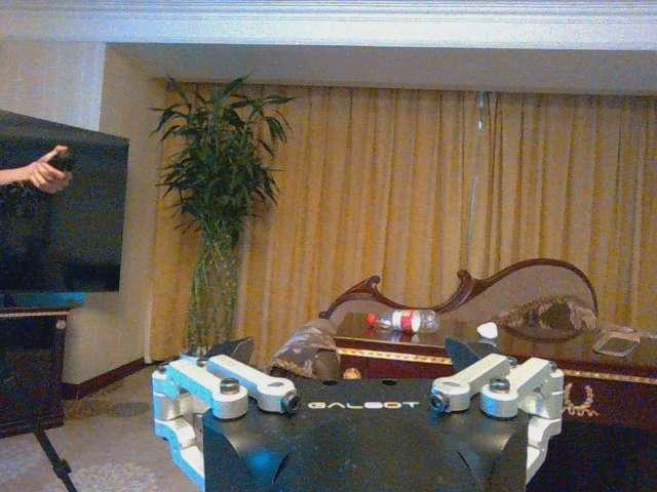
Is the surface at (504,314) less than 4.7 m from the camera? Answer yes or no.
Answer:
Yes
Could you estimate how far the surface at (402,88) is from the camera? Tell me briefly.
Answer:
The depth is 3.14 m.
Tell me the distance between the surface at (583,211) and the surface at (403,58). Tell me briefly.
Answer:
1.76 m
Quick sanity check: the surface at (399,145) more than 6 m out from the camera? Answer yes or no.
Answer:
No
